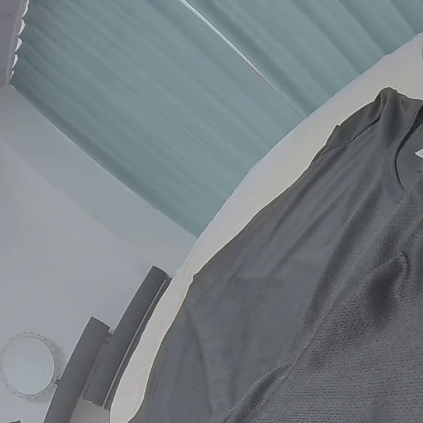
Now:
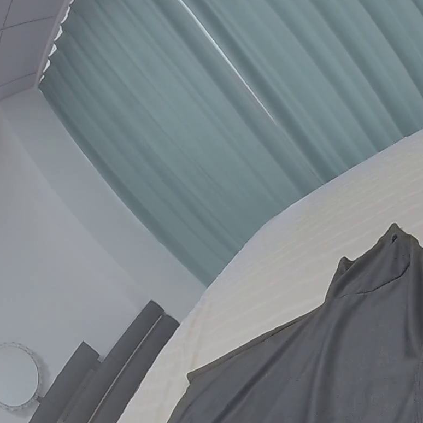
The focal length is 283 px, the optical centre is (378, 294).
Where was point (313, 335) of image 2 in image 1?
[284, 218]
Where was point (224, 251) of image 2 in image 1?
[219, 205]
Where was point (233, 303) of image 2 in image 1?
[220, 233]
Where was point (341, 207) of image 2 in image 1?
[322, 123]
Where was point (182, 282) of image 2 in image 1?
[182, 243]
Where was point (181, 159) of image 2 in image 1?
[163, 119]
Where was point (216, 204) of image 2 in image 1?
[204, 158]
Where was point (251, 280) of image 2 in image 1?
[237, 209]
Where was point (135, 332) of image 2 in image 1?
[142, 299]
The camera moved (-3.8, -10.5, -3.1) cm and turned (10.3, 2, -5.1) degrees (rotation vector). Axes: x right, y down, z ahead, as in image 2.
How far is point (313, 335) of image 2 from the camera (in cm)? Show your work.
Same point in image 1: (284, 218)
Lens distortion: too large to triangulate
Depth: about 39.8 cm
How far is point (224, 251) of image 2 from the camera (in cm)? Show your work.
Same point in image 1: (219, 205)
Lens distortion: too large to triangulate
Depth: about 219.5 cm
